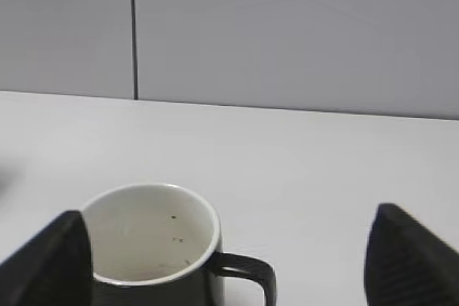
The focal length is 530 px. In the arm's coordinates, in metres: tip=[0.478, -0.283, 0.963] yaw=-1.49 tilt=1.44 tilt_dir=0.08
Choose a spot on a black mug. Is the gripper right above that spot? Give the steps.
Black mug: pixel (154, 300)
Where the gripper would land: below the picture
Offset right in the picture: about -0.033 m
Offset up in the picture: about 0.082 m
Picture right, in the arm's axes = (cos(yaw), sin(yaw)) = (cos(-1.49), sin(-1.49)) = (0.081, -0.997)
Picture up, in the arm's axes = (-sin(yaw), cos(yaw)) = (0.997, 0.081)
Move = offset right * picture right + offset up * picture up = -0.033 * (0.081, -0.997) + 0.082 * (0.997, 0.081) = (0.079, 0.040) m
New position = tip + move = (0.478, -0.283) + (0.079, 0.040) = (0.557, -0.243) m
Length of the move = sqrt(0.079^2 + 0.040^2) = 0.089 m
Lined up (within 0.02 m)? 0.089 >= 0.02, so no
